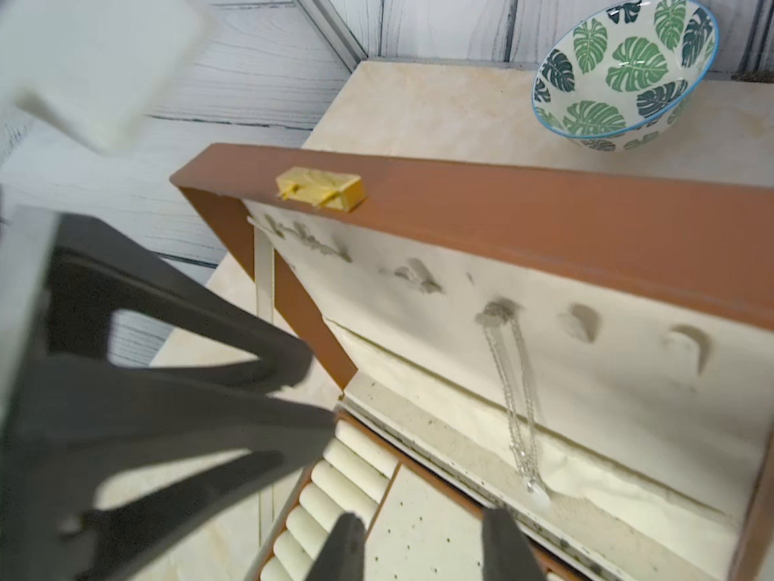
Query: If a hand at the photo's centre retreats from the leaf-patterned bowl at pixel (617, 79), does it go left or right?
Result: left
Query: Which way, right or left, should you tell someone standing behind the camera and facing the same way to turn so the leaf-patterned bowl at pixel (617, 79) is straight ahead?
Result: right
